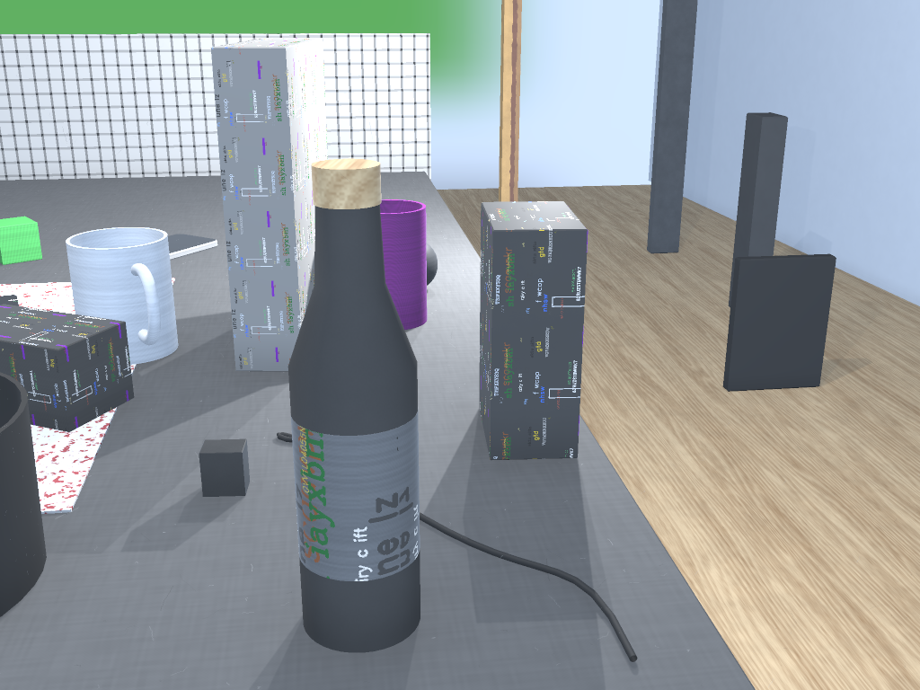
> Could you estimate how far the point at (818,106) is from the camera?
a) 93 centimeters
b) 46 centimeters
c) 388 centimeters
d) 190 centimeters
c) 388 centimeters
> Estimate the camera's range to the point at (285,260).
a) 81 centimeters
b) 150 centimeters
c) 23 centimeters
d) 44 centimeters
a) 81 centimeters
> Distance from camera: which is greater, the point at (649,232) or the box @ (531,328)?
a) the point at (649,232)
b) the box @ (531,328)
a) the point at (649,232)
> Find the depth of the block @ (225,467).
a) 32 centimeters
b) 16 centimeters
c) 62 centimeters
c) 62 centimeters
